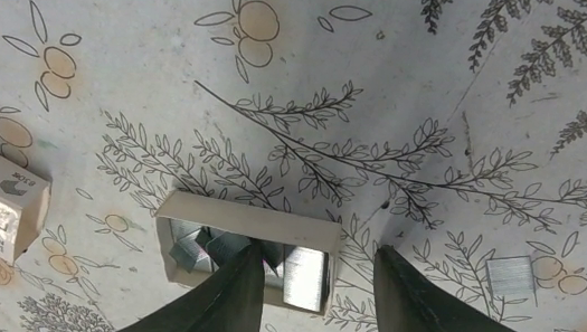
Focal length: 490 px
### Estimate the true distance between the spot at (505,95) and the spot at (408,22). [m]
approx. 0.029m

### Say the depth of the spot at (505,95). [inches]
approx. 4.4in

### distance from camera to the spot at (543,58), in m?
approx. 0.105m

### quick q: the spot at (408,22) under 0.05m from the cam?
no

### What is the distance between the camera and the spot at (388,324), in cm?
approx. 10.9cm

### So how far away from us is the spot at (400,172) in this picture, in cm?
approx. 13.1cm

